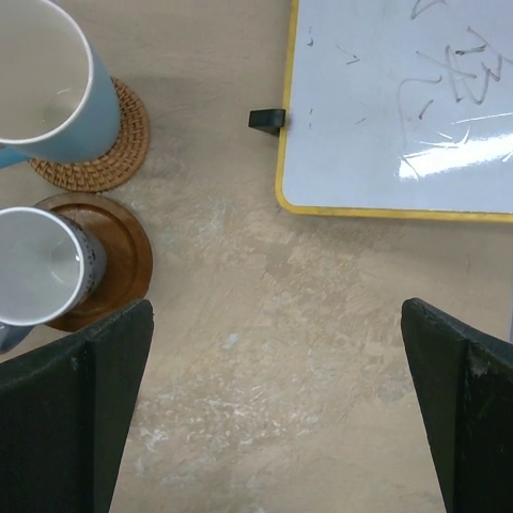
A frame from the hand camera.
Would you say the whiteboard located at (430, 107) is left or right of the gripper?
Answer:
right
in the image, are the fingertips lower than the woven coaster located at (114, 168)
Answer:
yes
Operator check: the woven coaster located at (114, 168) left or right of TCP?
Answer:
left
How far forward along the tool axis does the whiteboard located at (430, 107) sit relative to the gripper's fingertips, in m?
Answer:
roughly 0.172 m
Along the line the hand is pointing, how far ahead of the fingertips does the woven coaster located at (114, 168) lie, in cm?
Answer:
roughly 18.5 cm
